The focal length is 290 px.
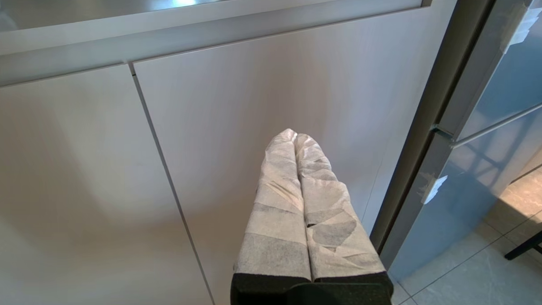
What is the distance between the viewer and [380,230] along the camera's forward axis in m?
0.97

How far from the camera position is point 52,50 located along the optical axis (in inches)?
11.47

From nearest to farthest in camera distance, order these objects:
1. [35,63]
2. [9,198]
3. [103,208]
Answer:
[35,63] → [9,198] → [103,208]

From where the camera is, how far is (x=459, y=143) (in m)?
0.65

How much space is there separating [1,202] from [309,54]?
1.438 ft

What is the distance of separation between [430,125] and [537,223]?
4.287ft

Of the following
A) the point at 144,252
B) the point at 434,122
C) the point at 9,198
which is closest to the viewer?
the point at 9,198

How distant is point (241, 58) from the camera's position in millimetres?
384

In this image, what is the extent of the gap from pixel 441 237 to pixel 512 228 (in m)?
0.63

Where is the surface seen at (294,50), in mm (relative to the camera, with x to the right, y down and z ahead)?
(33, -141, 413)

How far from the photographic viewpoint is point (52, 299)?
0.50m

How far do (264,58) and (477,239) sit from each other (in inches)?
58.58

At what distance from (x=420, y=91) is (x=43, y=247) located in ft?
2.34

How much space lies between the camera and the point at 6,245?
1.293 ft

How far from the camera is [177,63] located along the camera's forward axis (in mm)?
351

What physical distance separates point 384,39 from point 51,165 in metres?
0.50

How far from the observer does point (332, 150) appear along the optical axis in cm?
59.4

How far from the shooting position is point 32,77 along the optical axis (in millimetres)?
300

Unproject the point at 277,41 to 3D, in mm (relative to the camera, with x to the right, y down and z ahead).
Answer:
(9, -147, 393)

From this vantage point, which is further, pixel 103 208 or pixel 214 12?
pixel 103 208

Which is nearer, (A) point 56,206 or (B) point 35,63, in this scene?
(B) point 35,63

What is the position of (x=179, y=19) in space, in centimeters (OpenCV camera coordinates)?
(-9.7, -14.1, 31.6)
